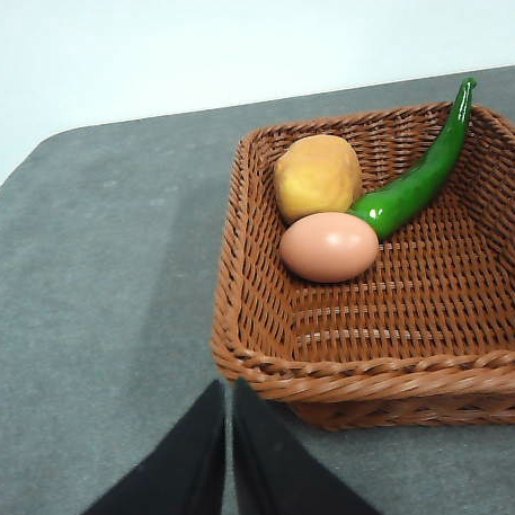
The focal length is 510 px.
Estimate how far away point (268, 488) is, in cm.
7.7
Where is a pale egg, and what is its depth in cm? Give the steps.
Location: (329, 247)
Edge pixels: (280, 247), (378, 247)
Size in pixels = 378 - 280 = 98 px
Physical size ~ 5.9 cm
Depth = focal length * physical size / size in pixels = 510 * 5.9 / 98 = 30.7 cm
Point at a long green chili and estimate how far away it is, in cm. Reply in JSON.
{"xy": [415, 177], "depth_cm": 36.1}
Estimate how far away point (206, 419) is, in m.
0.100
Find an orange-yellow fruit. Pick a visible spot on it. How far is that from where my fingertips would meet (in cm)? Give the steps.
Where the fingertips would meet: pixel (233, 394), depth ~ 12.3 cm
Orange-yellow fruit: pixel (318, 175), depth ~ 34.2 cm
Forward = object depth - fingertip depth = 34.2 - 12.3 = 21.9 cm
Right of the fingertips ~ 5.8 cm
Down from the fingertips ~ -9.4 cm
Distance = sqrt(forward**2 + right**2 + down**2) = sqrt(21.9**2 + 5.8**2 + (-9.4)**2) = 24.5 cm
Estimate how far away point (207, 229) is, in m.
0.430
